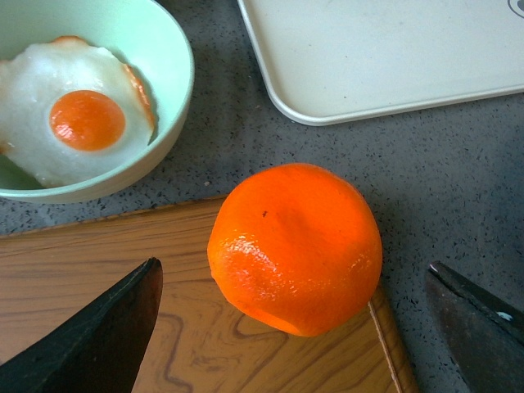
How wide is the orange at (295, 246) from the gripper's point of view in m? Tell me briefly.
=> Maybe 0.068 m.
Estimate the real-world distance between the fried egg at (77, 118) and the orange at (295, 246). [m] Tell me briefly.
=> Looks like 0.136 m.
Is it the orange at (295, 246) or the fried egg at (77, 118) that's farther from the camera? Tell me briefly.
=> The fried egg.
